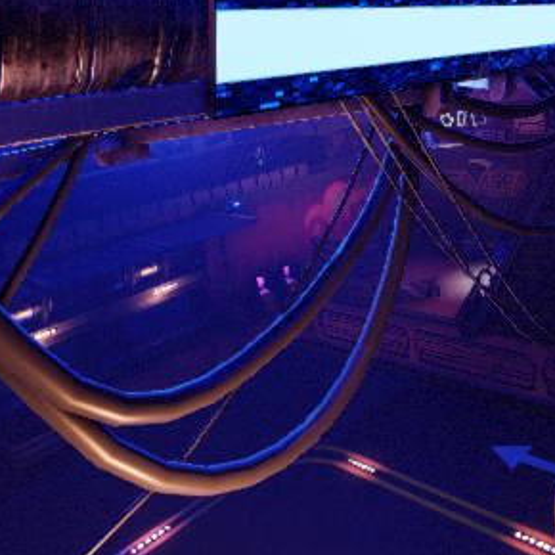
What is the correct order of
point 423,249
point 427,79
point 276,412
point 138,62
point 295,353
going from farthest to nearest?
point 423,249 → point 295,353 → point 276,412 → point 427,79 → point 138,62

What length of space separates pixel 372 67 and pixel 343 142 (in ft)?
105

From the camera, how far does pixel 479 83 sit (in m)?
6.13

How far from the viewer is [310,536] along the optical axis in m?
17.1

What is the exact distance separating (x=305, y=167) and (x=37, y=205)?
501 inches

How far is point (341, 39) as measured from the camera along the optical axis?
392cm

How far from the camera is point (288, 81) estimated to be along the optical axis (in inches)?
150

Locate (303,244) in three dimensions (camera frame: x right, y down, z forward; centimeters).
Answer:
(154, -196, 3351)

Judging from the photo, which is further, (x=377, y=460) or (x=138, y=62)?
(x=377, y=460)

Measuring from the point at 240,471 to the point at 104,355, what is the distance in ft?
79.7

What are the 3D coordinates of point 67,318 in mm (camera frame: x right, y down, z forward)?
(-7795, 1192, 27129)

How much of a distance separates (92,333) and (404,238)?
77.9 feet

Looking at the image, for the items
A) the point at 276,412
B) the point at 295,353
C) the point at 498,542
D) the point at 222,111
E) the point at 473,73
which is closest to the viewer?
the point at 222,111

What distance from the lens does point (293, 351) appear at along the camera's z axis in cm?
2766

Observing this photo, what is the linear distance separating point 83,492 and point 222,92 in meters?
20.1

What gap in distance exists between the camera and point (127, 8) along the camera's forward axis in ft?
12.3

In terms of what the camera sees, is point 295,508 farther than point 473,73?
Yes

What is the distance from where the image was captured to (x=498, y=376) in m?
21.3

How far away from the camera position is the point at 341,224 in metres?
35.0

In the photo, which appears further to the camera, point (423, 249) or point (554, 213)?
point (423, 249)

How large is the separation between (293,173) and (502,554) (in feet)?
71.7

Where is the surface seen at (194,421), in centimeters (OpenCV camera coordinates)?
(-257, 468, 2403)

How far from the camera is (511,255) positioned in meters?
25.9
